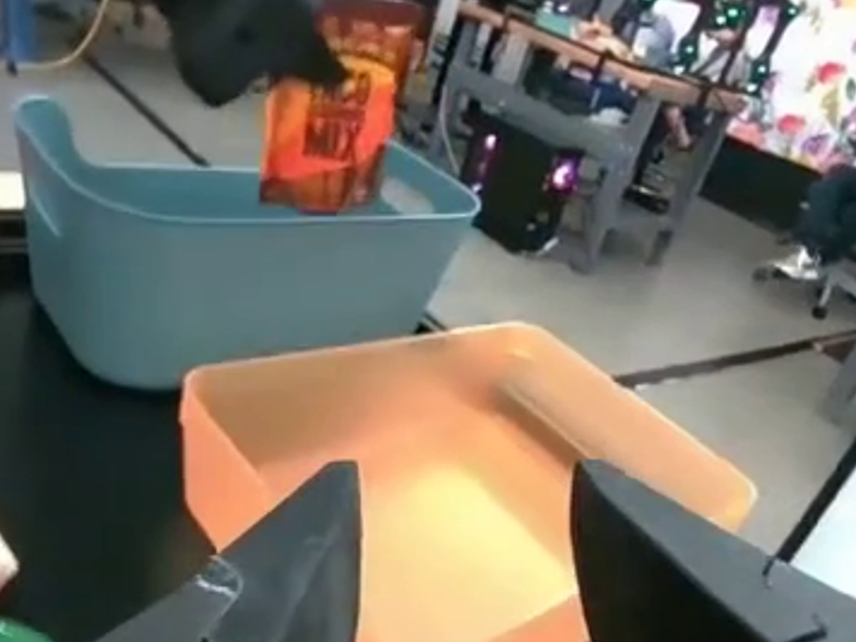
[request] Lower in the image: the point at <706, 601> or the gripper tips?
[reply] The point at <706, 601>
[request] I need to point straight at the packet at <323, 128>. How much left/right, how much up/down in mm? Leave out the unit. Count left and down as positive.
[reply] [+58, -29]
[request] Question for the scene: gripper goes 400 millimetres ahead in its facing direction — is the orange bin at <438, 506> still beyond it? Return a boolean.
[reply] False
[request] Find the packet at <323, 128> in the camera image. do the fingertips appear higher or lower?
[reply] Lower
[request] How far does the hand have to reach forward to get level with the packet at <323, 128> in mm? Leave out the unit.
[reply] 357
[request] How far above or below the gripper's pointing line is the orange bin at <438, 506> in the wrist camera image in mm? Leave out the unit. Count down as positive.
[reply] +169
